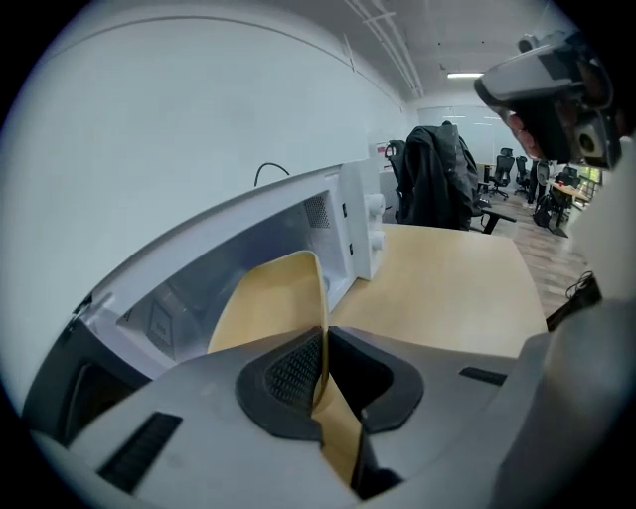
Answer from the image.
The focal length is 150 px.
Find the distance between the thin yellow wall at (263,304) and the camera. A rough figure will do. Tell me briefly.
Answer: Roughly 17 cm from the viewpoint.
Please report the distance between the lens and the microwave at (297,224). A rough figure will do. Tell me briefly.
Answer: It's roughly 30 cm from the lens.
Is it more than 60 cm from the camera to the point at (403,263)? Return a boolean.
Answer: false
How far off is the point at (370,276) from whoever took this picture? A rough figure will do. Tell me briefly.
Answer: Around 31 cm.
